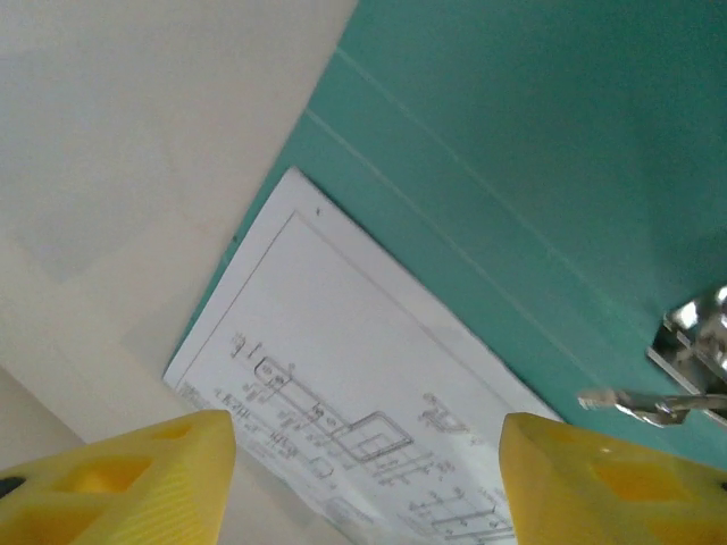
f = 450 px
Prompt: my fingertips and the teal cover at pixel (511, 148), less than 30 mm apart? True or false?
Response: False.

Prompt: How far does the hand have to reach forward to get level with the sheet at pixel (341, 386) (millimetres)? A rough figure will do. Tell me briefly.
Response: Approx. 88 mm.

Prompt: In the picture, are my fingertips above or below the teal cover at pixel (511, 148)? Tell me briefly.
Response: In the picture, the fingertips are below the teal cover at pixel (511, 148).

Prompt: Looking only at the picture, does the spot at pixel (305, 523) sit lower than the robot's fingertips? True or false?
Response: True.

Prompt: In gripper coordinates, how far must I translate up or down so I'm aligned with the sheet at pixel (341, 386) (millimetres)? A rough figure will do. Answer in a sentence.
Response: You'd move 65 mm down.

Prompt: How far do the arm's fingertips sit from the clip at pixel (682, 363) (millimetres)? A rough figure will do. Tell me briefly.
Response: Estimated at 88 mm.

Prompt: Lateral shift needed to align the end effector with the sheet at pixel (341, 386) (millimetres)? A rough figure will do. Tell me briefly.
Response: Should be 11 mm to the left.

